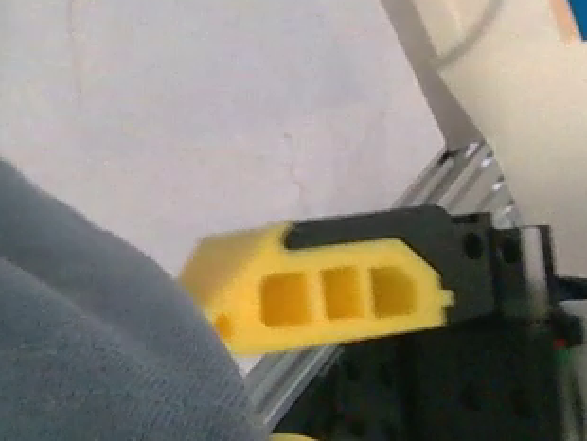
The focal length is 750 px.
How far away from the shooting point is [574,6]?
2.086 ft

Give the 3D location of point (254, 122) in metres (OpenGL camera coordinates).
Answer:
(-0.028, 0.072, -0.539)

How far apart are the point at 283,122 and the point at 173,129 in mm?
103

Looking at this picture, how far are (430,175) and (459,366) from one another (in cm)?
52.8

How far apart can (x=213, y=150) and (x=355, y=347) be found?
1.039 feet

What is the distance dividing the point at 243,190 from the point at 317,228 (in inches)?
14.63

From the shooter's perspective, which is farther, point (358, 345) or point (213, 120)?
point (213, 120)

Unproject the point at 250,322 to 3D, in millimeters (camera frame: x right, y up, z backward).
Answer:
(-9, -21, -153)

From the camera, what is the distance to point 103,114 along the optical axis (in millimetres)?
450

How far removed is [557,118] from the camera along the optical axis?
2.318 feet

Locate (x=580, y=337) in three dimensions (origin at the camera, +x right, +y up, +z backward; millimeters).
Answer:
(67, -27, -179)

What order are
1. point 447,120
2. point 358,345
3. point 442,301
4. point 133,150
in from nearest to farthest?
point 442,301, point 358,345, point 133,150, point 447,120

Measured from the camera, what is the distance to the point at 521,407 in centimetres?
17.1

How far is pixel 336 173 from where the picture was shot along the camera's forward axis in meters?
0.60

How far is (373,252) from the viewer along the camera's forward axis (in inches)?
6.31

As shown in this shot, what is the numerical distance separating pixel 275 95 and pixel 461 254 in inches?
15.88

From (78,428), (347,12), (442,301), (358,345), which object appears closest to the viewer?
(78,428)

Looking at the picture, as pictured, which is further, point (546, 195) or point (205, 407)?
point (546, 195)

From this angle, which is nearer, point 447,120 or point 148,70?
point 148,70

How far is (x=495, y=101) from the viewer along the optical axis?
73.1 cm

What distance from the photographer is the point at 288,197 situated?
0.56 m

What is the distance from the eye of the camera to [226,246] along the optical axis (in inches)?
6.36

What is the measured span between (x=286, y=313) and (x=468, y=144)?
63.6 centimetres
